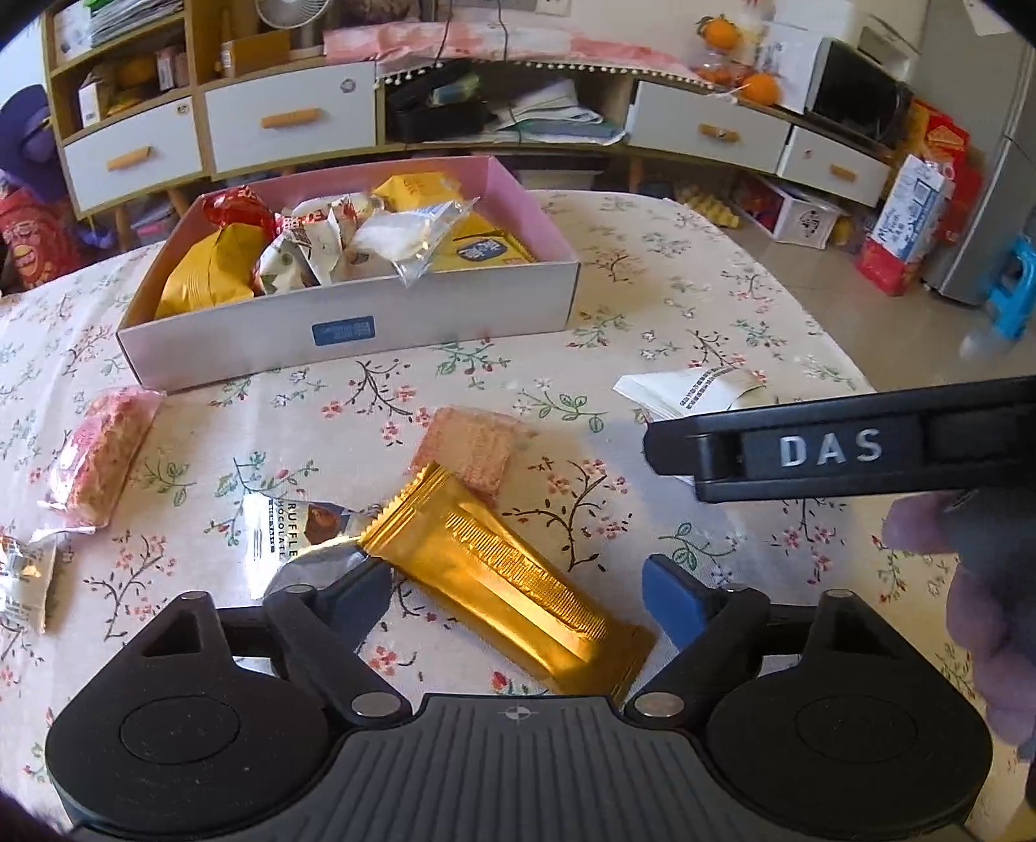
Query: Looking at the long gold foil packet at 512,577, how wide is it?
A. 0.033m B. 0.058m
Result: A.
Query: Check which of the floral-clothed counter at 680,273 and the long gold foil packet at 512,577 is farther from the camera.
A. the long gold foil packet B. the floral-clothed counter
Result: B.
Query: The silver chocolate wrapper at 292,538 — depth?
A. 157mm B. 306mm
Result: A.
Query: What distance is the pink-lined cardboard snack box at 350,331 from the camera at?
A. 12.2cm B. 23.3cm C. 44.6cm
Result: B.
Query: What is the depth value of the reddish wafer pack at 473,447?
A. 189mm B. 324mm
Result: A.
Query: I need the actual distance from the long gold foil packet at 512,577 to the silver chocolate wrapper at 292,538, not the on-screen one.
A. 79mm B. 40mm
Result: A.
